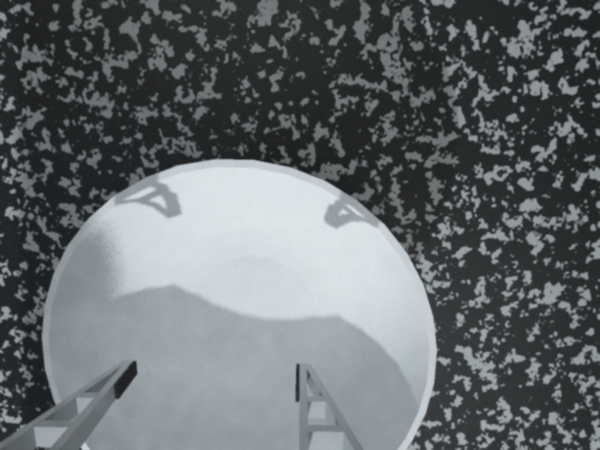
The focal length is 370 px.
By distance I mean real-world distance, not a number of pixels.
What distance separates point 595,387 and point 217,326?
216 millimetres

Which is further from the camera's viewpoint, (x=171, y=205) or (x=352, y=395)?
(x=352, y=395)

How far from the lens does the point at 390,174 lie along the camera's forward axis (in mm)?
195

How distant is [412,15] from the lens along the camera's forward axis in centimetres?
18.2

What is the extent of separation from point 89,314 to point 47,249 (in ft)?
0.19

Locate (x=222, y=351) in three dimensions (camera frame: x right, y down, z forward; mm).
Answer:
(-43, 71, 209)

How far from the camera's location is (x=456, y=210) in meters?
0.20

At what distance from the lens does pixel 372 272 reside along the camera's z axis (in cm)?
18.1

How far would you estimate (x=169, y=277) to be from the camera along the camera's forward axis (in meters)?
0.20

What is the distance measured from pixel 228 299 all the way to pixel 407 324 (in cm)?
9.5

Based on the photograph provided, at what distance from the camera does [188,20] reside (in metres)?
0.19

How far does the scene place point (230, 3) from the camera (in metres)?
0.18

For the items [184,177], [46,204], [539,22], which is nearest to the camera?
[184,177]

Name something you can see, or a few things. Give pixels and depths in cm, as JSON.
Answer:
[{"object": "bowl", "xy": [239, 312], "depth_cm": 20.5}]

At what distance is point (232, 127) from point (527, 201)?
0.16 m

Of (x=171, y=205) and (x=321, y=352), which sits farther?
(x=321, y=352)

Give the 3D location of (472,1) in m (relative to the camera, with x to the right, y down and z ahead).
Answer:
(0.084, -0.109, 0.180)

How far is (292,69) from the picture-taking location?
18.8 cm
